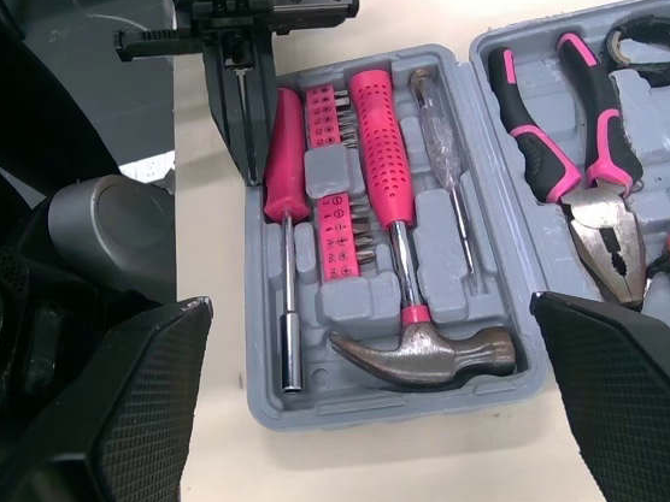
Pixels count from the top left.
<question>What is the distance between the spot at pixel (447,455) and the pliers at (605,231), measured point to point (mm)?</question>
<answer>about 115 millimetres</answer>
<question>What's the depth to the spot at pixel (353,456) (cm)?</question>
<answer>about 19.6 centimetres</answer>
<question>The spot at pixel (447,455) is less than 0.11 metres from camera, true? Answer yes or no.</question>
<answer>no</answer>
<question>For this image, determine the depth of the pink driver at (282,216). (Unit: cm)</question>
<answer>about 23.5 centimetres</answer>
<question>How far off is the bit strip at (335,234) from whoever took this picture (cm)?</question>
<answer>about 22.5 centimetres</answer>
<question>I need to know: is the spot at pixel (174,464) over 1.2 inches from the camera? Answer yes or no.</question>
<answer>yes</answer>
